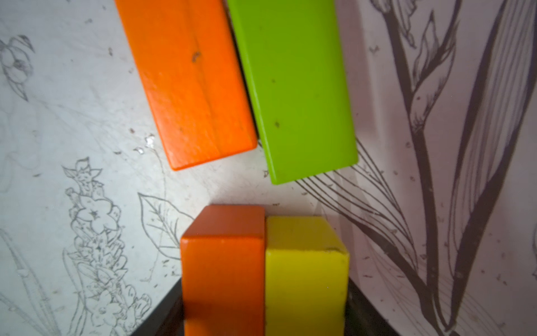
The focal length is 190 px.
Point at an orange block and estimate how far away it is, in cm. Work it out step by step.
Position in the image: (178, 33)
Edges: (143, 86), (237, 59)
Size in pixels = sqrt((237 - 143)**2 + (86 - 59)**2) = 98 px
Real size ~ 2.9 cm
Distance = focal length * real size / size in pixels = 190 * 2.9 / 98 = 5.6 cm
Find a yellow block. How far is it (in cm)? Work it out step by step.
Position in the image: (306, 257)
Edges: (265, 276), (348, 276)
Size in pixels = 348 - 265 = 83 px
Real size ~ 2.9 cm
Distance = focal length * real size / size in pixels = 190 * 2.9 / 83 = 6.6 cm
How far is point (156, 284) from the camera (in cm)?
10.4
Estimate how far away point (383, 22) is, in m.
0.081
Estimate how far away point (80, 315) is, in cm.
10.8
